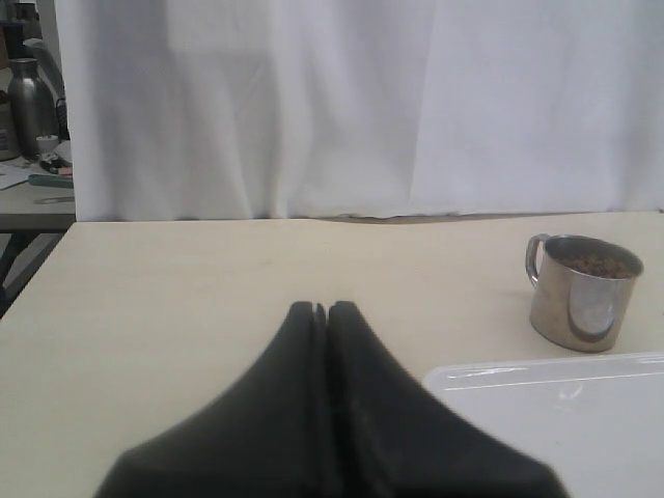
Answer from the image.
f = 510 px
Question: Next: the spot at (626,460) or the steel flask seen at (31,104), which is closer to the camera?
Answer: the spot at (626,460)

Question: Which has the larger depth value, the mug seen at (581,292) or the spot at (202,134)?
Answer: the spot at (202,134)

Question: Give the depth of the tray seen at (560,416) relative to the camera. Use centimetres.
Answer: 38.6 cm

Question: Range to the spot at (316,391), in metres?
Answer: 0.092 m

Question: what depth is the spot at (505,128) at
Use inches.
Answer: 26.3 in

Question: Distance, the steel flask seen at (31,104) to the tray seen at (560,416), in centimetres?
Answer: 92.7 cm

